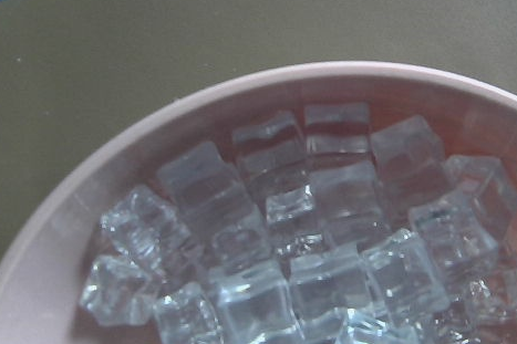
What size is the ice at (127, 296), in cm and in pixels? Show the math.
Actual size ≈ 2.3 cm
Opposite edges: (87, 282), (151, 305)
Size in pixels = √((151 - 87)² + (305 - 282)²) = 68 px
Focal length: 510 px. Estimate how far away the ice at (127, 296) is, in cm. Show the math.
Depth = focal length × actual size / size in pixels = 510 × 2.3 / 68 = 17.2 cm
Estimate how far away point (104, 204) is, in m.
0.155
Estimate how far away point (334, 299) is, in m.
0.177
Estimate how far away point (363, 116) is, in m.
0.175
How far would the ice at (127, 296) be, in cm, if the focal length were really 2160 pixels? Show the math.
Depth = focal length × actual size / size in pixels = 2160 × 2.3 / 68 = 73.1 cm
